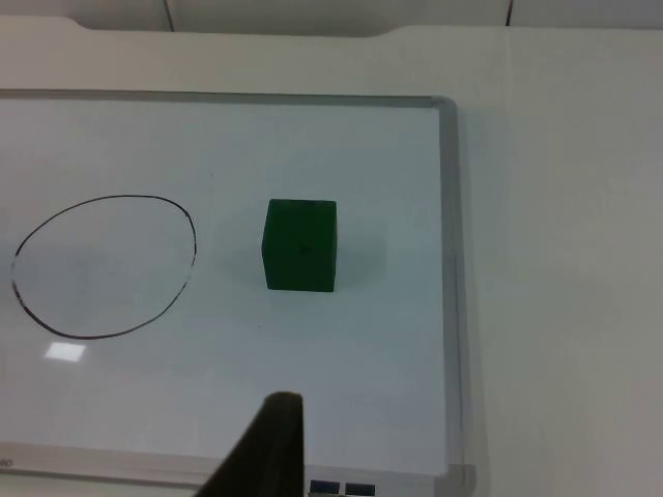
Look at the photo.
The estimated distance from the green cube near 300,227 to the circle near 105,266 is 16.6 cm.
From where the picture was taken, the circle near 105,266 is about 49.0 cm away.
The physical width of the green cube near 300,227 comes out to 5.0 cm.
The green cube near 300,227 sits 43.4 cm from the camera.
